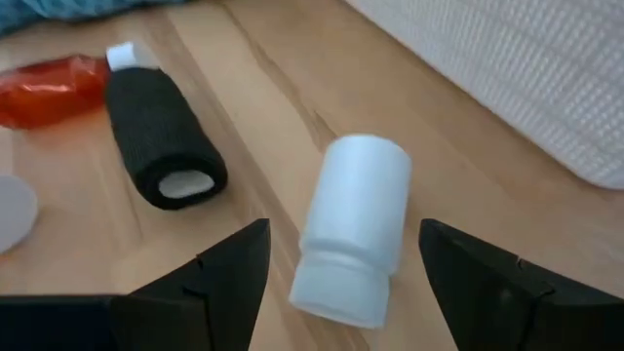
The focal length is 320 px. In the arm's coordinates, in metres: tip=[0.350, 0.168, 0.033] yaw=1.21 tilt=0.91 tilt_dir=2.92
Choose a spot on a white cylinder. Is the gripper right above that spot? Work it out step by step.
White cylinder: at (356, 226)
Spot straight below the gripper: (345, 234)
Gap right in the picture ≈ 0.004 m
Gap up in the picture ≈ 0.003 m
Picture right, in the arm's axes = (cos(yaw), sin(yaw)) = (cos(1.21), sin(1.21)) = (0.353, 0.936)
Picture up, in the arm's axes = (-sin(yaw), cos(yaw)) = (-0.936, 0.353)
Move = gap right × picture right + gap up × picture up = 0.004 × (0.353, 0.936) + 0.003 × (-0.936, 0.353) = (-0.001, 0.005) m
New position = tip + move = (0.350, 0.168) + (-0.001, 0.005) = (0.349, 0.173) m
Distance to move = √((-0.001)² + 0.005²) = 0.005 m
Lined up (within 0.02 m)? 0.005 < 0.02, so yes
